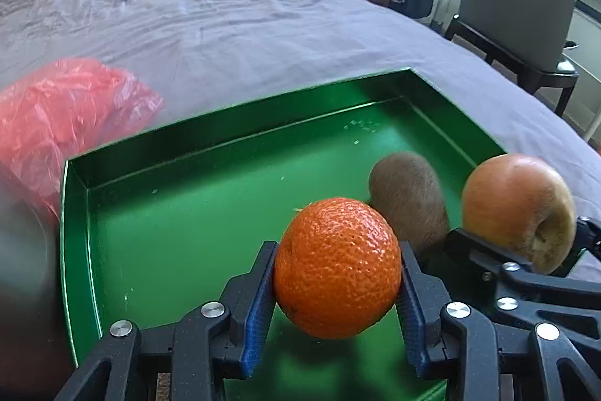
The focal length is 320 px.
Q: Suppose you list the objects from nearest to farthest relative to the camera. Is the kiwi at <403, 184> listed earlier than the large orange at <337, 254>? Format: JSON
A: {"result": "no"}
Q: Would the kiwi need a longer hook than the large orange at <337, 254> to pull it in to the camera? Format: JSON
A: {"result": "yes"}
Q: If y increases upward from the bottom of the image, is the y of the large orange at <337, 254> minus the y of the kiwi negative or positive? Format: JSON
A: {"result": "negative"}
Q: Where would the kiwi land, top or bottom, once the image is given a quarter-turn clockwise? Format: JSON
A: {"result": "bottom"}
